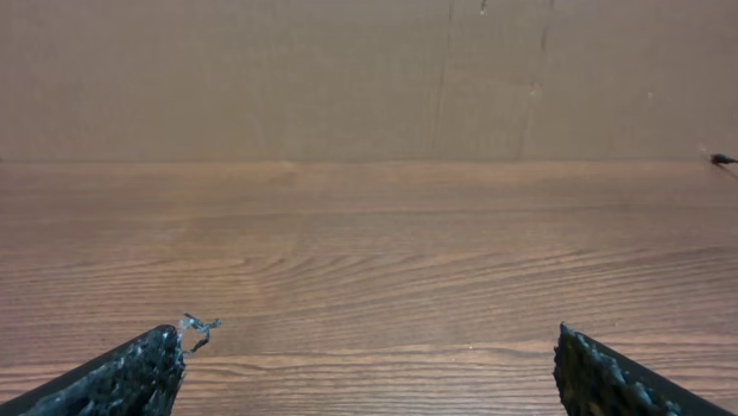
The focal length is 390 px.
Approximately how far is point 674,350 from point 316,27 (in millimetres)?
536

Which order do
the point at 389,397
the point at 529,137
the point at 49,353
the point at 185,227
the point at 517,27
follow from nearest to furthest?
the point at 389,397 < the point at 49,353 < the point at 185,227 < the point at 517,27 < the point at 529,137

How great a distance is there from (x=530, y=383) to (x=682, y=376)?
0.118 metres

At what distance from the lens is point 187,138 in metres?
0.597

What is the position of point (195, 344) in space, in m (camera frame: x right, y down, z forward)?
(-0.136, 0.106, 0.301)

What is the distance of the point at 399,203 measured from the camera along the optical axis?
505mm

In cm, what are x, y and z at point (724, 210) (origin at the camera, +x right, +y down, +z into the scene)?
(47.8, 0.4, 50.7)

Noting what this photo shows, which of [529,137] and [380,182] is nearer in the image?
[380,182]

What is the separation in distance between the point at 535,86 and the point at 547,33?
0.074 meters

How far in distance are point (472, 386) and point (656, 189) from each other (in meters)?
0.475

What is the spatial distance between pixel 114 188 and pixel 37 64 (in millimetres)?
206

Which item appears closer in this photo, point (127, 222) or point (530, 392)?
point (530, 392)

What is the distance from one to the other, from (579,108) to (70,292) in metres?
0.702

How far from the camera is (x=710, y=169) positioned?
2.058 feet

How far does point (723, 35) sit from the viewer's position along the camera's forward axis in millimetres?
571

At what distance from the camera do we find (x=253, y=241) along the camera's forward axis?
0.423 meters

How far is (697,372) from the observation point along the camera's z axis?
286 mm

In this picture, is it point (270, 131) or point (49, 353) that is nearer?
point (49, 353)

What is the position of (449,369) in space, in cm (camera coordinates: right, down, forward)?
(6.1, 12.1, 28.6)

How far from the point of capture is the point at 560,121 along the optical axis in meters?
0.620

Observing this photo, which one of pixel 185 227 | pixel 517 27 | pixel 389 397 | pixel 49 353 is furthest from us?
pixel 517 27

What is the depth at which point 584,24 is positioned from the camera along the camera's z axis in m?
0.553

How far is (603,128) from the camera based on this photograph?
63.1cm
